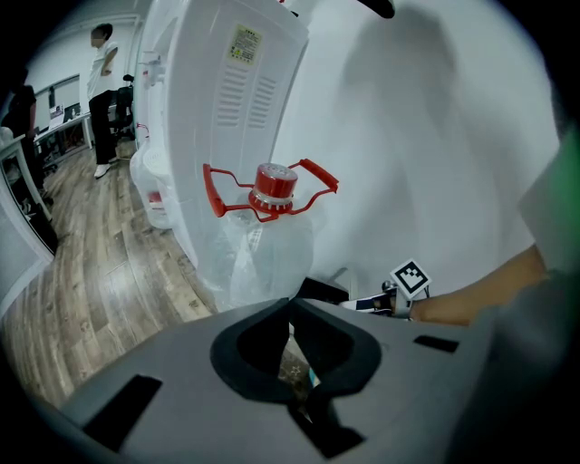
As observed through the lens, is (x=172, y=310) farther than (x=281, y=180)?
Yes

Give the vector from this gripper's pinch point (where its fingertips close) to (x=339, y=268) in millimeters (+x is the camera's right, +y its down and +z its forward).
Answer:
(161, 72, 329)

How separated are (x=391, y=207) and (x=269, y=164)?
0.903ft

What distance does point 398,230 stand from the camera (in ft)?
0.909

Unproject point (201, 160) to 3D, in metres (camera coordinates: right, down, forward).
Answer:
(-0.185, -0.150, 0.241)

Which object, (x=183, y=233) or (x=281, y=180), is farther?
(x=183, y=233)

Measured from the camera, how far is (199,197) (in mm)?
292

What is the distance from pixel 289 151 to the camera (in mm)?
358

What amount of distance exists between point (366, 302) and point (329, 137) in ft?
1.213

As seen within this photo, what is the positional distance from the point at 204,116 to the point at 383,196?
1.318 ft

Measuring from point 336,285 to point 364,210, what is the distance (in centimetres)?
30.8

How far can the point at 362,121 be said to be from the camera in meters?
0.221

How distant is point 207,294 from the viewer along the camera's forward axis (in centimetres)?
45.1

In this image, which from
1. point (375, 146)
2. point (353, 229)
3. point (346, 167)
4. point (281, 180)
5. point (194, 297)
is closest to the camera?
point (281, 180)

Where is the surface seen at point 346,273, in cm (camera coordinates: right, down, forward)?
(19.2, 13.9, 42.8)

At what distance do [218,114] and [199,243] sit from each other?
34.7 cm

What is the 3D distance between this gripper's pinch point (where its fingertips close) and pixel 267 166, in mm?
186

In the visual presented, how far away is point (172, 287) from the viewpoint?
420 mm

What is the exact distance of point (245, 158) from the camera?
329 millimetres

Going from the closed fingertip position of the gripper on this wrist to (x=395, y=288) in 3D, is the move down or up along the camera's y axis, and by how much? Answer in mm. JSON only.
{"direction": "down", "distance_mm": 55}

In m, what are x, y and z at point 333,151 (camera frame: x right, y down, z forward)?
(0.104, -0.192, 0.292)

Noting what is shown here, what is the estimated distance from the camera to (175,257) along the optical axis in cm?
51.6

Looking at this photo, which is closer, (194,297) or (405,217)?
(405,217)

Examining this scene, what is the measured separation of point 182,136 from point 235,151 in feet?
0.432

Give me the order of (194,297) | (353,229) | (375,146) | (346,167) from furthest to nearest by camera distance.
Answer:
(194,297) → (353,229) → (346,167) → (375,146)

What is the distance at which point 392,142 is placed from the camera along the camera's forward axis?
0.209 m

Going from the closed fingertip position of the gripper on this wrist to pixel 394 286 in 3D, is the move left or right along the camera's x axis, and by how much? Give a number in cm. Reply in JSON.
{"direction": "right", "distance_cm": 19.5}
